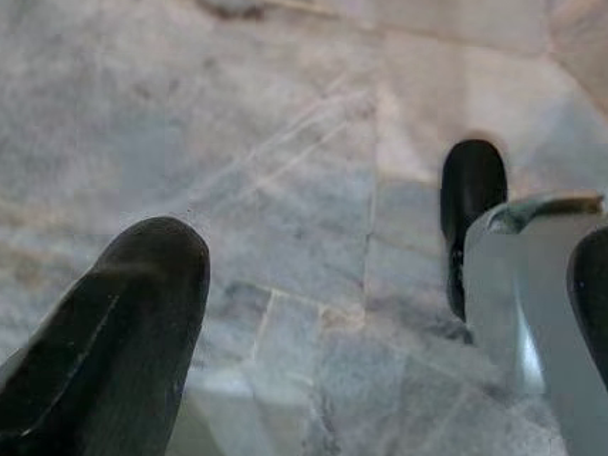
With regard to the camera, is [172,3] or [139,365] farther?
[172,3]

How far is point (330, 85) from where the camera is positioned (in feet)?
2.052

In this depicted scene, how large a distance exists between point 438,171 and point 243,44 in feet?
0.839

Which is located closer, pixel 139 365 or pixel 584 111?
pixel 139 365

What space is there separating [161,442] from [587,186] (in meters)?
0.596

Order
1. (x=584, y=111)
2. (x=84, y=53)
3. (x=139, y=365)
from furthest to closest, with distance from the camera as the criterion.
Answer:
1. (x=84, y=53)
2. (x=584, y=111)
3. (x=139, y=365)

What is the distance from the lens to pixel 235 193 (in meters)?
0.667

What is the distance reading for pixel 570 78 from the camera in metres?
0.571

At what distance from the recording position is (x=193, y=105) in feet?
2.179

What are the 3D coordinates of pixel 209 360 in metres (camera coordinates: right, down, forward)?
(-0.111, 0.157, 0.705)

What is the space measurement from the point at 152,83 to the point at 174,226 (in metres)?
0.613

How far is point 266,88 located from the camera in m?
0.642

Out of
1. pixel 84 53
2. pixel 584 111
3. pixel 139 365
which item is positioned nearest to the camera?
pixel 139 365

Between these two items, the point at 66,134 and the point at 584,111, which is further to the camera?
the point at 66,134

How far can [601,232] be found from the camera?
9.9 cm

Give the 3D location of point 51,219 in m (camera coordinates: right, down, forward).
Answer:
(-0.305, -0.011, 0.730)

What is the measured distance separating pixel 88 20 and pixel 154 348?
694mm

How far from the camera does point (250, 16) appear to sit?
635mm

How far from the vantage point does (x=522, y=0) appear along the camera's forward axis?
22.44 inches

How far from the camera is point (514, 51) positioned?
578mm

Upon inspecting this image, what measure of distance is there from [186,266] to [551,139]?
1.876 ft

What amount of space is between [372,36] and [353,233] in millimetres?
215

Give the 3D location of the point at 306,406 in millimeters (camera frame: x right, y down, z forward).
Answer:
(4, 209, 684)
